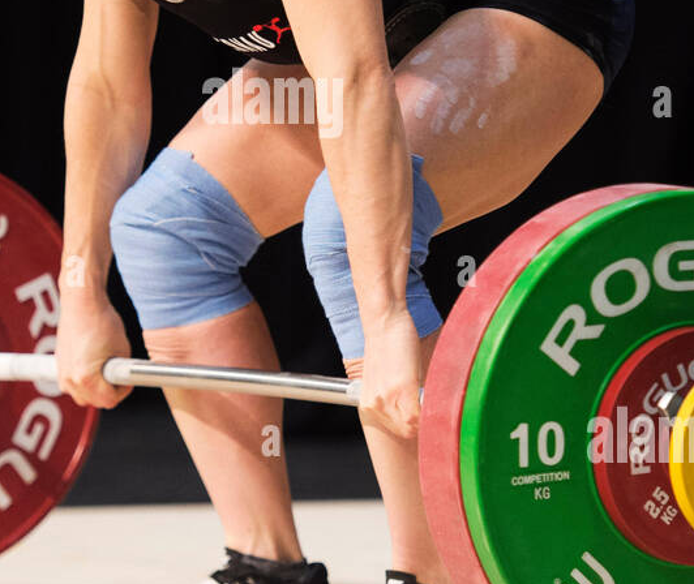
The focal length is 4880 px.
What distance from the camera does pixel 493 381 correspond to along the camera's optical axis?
12.4 ft

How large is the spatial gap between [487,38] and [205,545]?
8.30 feet

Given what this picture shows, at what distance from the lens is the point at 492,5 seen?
15.3ft

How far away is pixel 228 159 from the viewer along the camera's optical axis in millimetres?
4864

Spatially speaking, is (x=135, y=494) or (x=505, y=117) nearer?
(x=505, y=117)

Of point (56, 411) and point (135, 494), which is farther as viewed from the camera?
point (135, 494)

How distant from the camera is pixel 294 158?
192 inches

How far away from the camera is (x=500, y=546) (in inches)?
148

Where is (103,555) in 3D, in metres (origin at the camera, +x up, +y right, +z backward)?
(-0.37, -0.34, -6.82)

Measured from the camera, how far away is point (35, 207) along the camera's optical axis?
5.78 meters

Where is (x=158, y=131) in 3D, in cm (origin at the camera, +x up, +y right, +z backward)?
(32, -38, -979)

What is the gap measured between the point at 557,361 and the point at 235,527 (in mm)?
1255

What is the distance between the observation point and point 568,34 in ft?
15.2

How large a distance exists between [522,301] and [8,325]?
79.8 inches

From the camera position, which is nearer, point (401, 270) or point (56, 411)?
point (401, 270)

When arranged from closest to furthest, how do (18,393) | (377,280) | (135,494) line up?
(377,280), (18,393), (135,494)

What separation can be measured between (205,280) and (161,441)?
4573 mm

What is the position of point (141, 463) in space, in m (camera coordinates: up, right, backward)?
(-0.31, -0.38, -8.91)

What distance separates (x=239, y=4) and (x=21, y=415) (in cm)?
118

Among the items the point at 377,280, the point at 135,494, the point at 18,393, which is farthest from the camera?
the point at 135,494

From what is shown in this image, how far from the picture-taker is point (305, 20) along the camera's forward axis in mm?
4218

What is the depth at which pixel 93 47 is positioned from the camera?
16.4 feet

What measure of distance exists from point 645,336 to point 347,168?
15.0 inches
